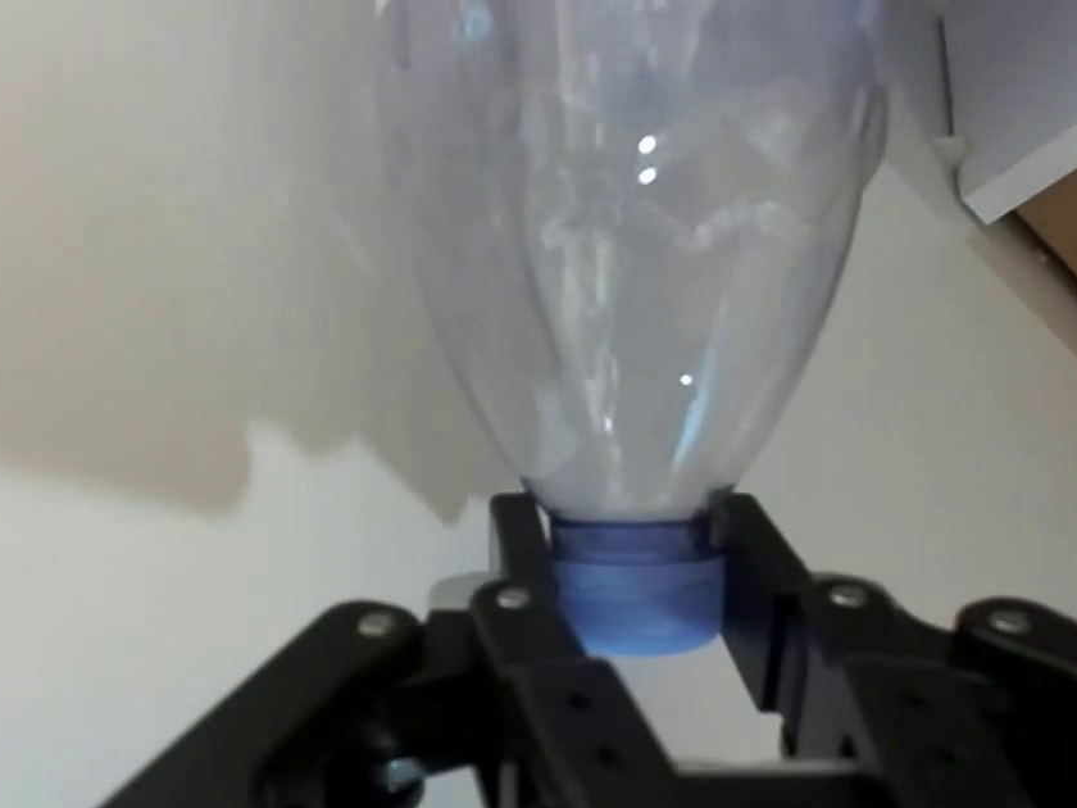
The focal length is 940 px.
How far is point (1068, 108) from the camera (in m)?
0.35
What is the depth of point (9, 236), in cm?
17.5
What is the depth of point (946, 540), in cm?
27.5
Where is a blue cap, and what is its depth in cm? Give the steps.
Location: (637, 568)
Endpoints: (638, 522), (638, 654)
Apparent size = 654 - 522 = 132 px
Real size ≈ 2.2 cm
Depth = focal length · real size / apparent size = 940 · 2.2 / 132 = 15.7 cm
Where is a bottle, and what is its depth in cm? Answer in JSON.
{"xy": [614, 357], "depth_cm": 15.7}
